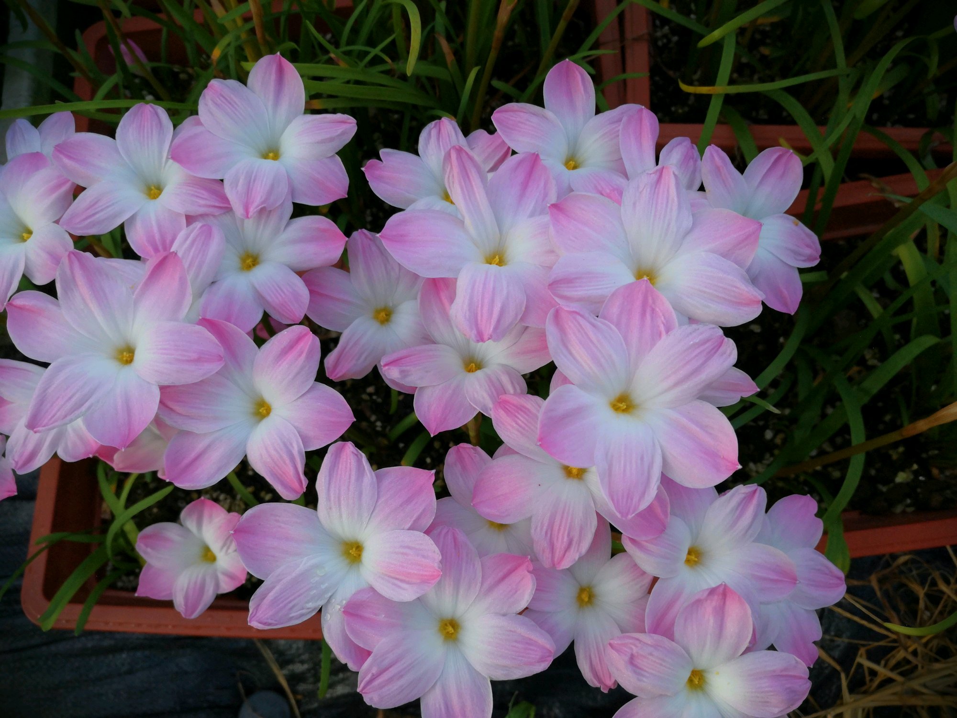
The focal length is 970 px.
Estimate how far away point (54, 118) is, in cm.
38.7
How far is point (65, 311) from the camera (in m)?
0.323
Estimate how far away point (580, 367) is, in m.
0.302
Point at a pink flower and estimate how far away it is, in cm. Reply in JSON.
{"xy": [638, 397], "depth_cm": 31.5}
